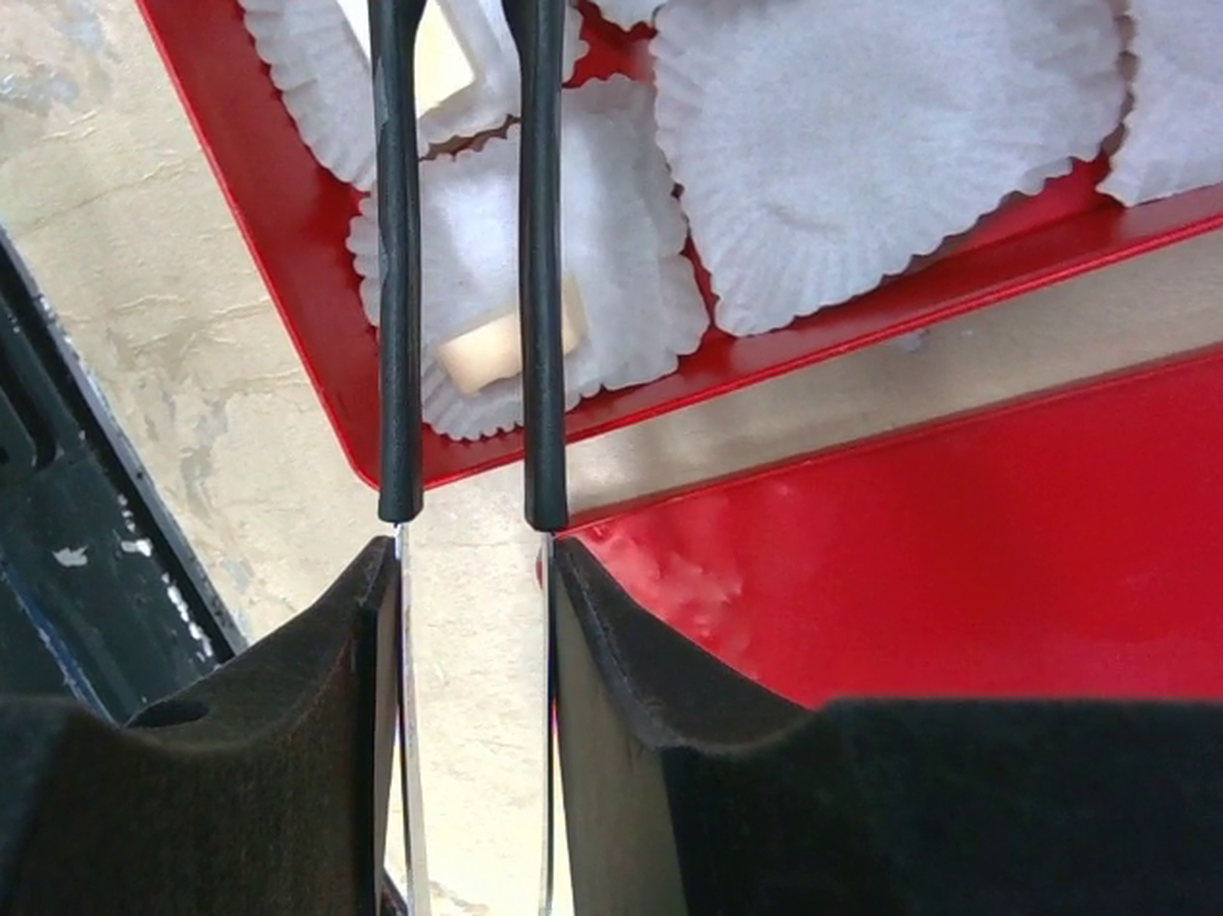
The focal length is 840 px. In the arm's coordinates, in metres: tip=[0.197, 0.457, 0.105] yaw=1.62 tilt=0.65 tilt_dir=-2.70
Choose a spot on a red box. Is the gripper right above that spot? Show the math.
Red box: at (1063, 232)
Spot straight below the gripper: (570, 429)
Error right in the picture ≈ 0.103 m
Error up in the picture ≈ 0.054 m
Picture right, in the arm's axes = (cos(yaw), sin(yaw)) = (cos(1.62), sin(1.62)) = (-0.049, 0.999)
Picture up, in the arm's axes = (-sin(yaw), cos(yaw)) = (-0.999, -0.049)
Move = error right · picture right + error up · picture up = 0.103 · (-0.049, 0.999) + 0.054 · (-0.999, -0.049) = (-0.059, 0.100) m
Goal = tip + move = (0.197, 0.457) + (-0.059, 0.100) = (0.138, 0.557) m
Distance to move = √((-0.059)² + 0.100²) = 0.116 m
Lined up (within 0.02 m)? 0.116 ≥ 0.02, so no
